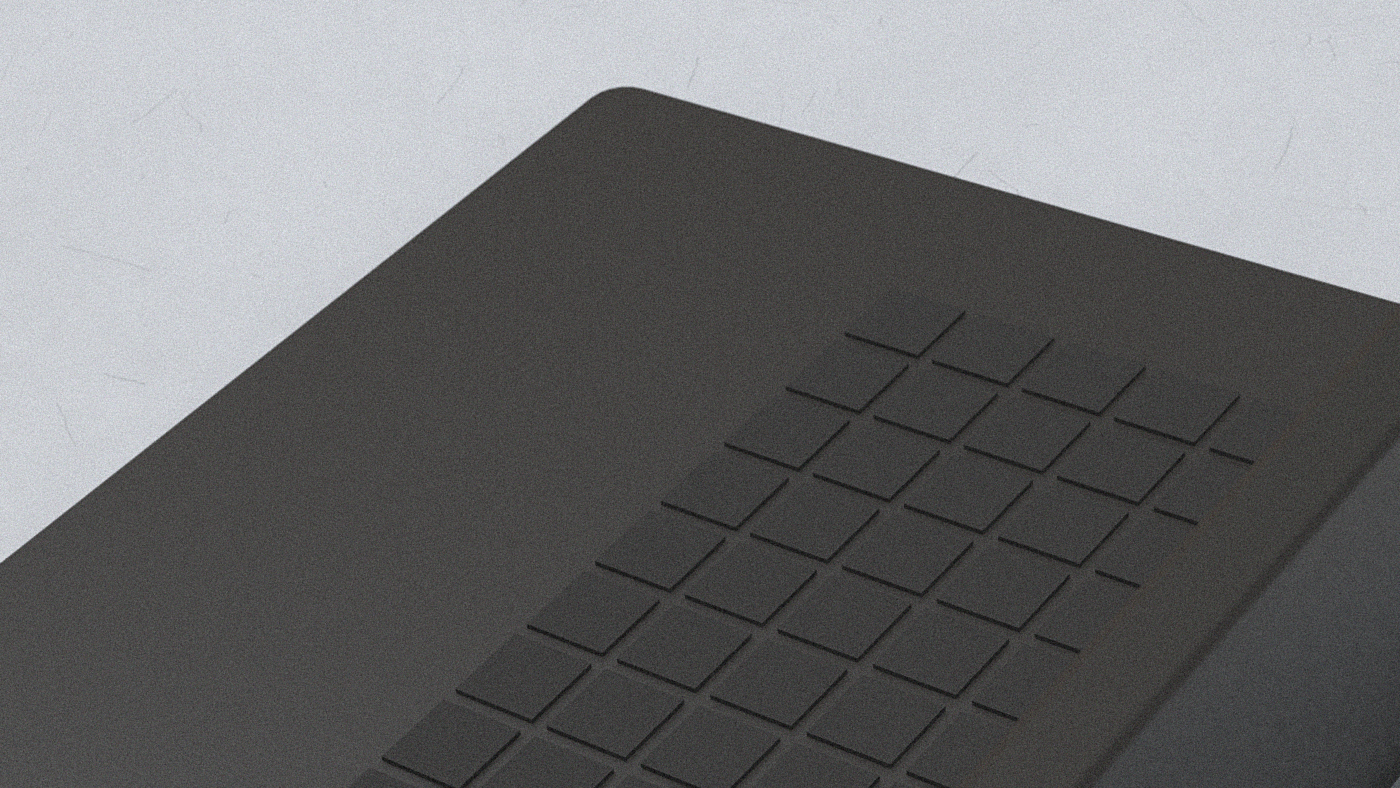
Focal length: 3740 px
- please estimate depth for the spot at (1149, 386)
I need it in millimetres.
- I'd estimate 659 millimetres.
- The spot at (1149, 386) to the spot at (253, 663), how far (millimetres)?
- Roughly 164 millimetres in a straight line.
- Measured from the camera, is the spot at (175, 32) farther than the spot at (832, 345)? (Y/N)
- Y
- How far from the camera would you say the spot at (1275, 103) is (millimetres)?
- Its depth is about 755 millimetres.
